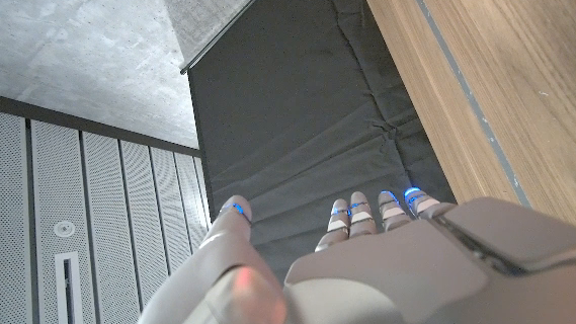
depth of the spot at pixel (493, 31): 0.198 m
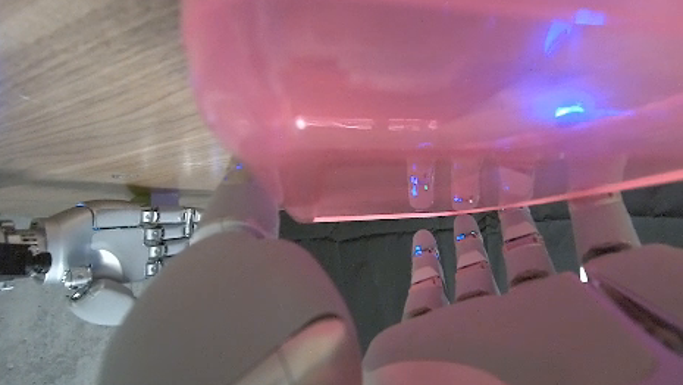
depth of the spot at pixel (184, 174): 0.367 m
